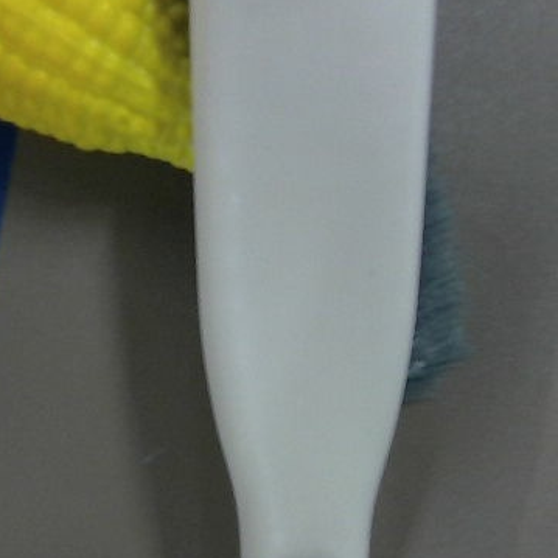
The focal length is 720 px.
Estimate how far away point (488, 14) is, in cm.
15.9
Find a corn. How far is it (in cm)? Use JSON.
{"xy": [67, 45], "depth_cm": 12.1}
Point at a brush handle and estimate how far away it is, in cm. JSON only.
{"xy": [313, 45], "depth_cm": 10.8}
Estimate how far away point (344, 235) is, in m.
0.113
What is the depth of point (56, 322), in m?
0.161
